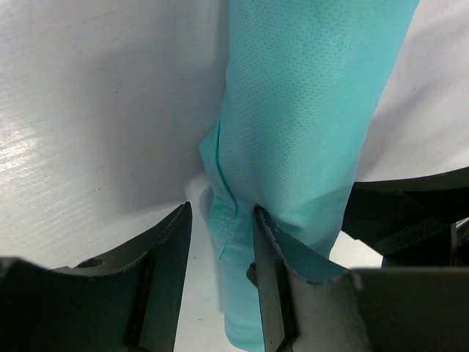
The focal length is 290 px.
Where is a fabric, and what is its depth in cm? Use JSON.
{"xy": [311, 61], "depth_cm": 10.8}
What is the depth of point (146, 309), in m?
0.073
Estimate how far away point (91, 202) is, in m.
0.133
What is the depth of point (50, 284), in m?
0.041
